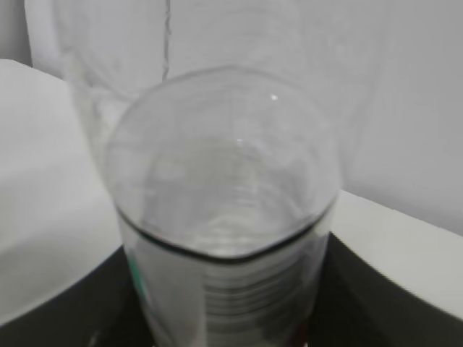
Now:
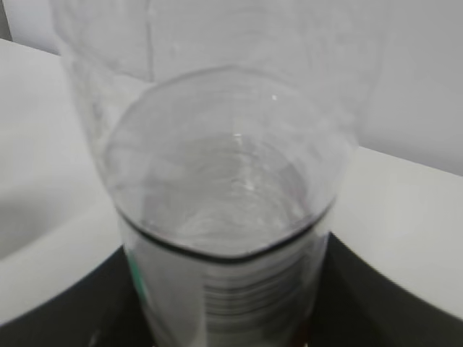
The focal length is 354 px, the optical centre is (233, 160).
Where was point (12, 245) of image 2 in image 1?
[26, 281]
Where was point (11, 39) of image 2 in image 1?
[31, 64]
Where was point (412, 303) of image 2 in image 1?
on the gripper
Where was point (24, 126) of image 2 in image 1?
[41, 157]
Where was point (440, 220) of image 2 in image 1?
[435, 278]
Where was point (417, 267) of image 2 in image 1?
hidden
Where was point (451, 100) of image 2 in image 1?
[449, 160]
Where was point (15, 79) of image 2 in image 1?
[34, 107]
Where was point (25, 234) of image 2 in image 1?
[38, 270]
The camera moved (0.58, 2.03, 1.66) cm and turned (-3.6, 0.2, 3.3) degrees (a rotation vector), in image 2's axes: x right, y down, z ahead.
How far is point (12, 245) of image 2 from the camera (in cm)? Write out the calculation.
Same point in image 1: (26, 281)
Lens distortion: small
Without the rotation = (26, 281) rotated by (3.6, -0.2, -3.3) degrees = (35, 268)
Parallax in x = 35 - 12 = 23 px
Pixels from centre = 35 - 233 = -198 px
Depth = (focal length * move right - pixels from centre * move ahead) / parallax = (354 * 0.58 - (-198) * 1.66) / 23 = (205.32 - (-328.68)) / 23 = 534 / 23 = 23.2 cm
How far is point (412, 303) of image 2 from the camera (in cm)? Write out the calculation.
Same point in image 1: it moves with the camera, so can't triangulate
Estimated depth ≈ 6.9 cm
